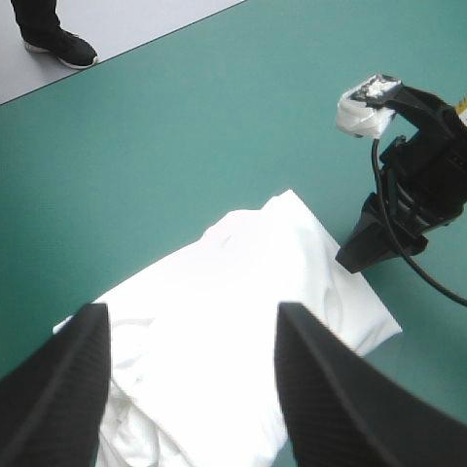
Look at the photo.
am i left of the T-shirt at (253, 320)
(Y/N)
Y

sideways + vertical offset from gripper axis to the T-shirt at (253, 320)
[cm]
5.8 cm right / 18.4 cm down

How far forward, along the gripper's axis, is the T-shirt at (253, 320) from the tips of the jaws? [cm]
~28.1 cm

